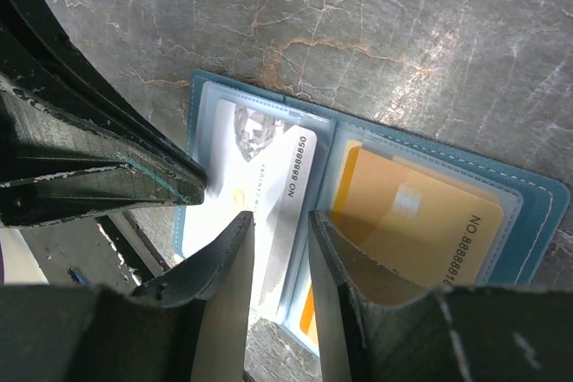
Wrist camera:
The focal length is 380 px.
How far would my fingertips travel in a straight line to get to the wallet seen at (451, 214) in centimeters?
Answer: around 6.2cm
